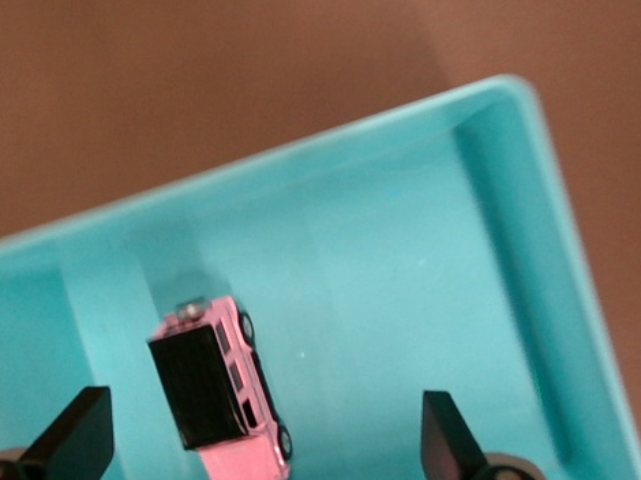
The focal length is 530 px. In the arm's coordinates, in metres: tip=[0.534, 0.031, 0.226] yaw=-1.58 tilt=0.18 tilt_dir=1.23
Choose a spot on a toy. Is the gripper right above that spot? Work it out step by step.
Toy: pixel (203, 353)
Where the gripper would land: (334, 286)
Error right in the picture ~ -0.068 m
Error up in the picture ~ -0.028 m
Picture right, in the arm's axes = (cos(yaw), sin(yaw)) = (cos(-1.58), sin(-1.58)) = (-0.009, -1.000)
Picture up, in the arm's axes = (-sin(yaw), cos(yaw)) = (1.000, -0.009)
Move = error right * picture right + error up * picture up = -0.068 * (-0.009, -1.000) + (-0.028) * (1.000, -0.009) = (-0.027, 0.068) m
Target = tip + move = (0.534, 0.031) + (-0.027, 0.068) = (0.507, 0.099) m
Distance to move = sqrt((-0.027)**2 + 0.068**2) = 0.073 m
Lined up (within 0.02 m)? 0.073 >= 0.02, so no
